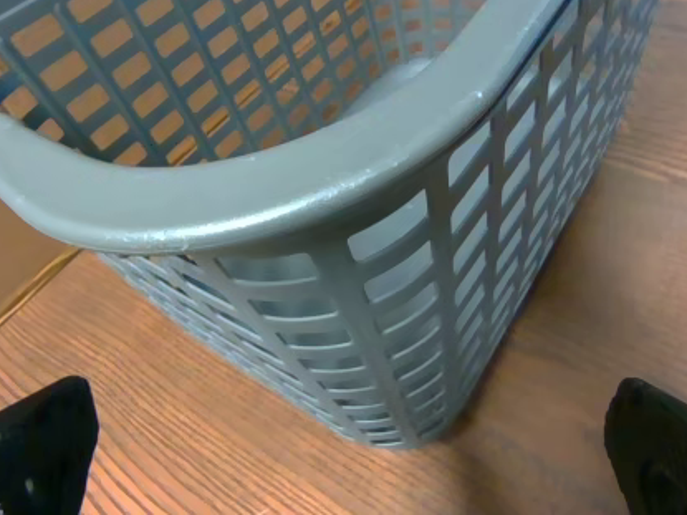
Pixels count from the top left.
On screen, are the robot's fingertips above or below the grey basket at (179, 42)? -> below
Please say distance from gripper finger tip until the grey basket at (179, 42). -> 34.1 centimeters
